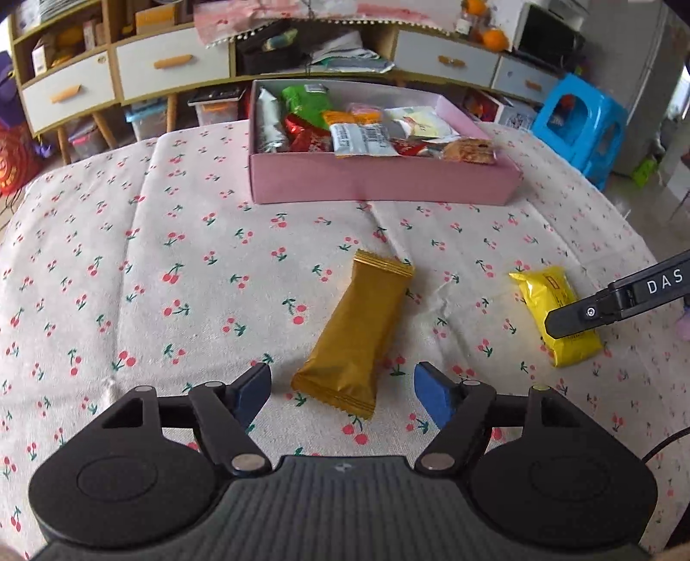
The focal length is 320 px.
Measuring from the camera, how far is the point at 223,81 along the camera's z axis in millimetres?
807

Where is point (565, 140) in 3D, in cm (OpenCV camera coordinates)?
(113.3, -77.6, 119.7)

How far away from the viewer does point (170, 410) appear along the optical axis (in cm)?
8.3

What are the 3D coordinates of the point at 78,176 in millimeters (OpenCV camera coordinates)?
(-300, -133, 254)

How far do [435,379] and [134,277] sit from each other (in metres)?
0.199

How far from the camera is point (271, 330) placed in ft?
0.590

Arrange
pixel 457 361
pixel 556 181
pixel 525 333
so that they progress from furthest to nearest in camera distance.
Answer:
pixel 556 181
pixel 525 333
pixel 457 361

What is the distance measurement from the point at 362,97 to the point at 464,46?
3.133ft

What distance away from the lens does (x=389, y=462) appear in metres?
0.060

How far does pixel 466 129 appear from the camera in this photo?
331 mm

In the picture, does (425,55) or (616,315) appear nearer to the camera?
(616,315)

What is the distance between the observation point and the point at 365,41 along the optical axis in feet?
3.199

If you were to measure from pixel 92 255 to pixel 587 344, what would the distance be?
38.1cm

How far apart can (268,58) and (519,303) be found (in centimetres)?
98.8

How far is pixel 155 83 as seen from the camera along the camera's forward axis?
0.714 metres

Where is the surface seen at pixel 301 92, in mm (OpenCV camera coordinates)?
(-43, -213, 291)

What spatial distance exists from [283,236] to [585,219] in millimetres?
371

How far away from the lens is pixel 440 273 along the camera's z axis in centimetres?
22.4

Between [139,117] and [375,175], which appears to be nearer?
[375,175]

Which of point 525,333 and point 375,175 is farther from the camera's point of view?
point 375,175

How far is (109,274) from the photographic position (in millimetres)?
188

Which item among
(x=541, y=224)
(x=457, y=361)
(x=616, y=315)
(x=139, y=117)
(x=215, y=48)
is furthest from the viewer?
(x=139, y=117)

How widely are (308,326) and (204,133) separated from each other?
27.5 cm
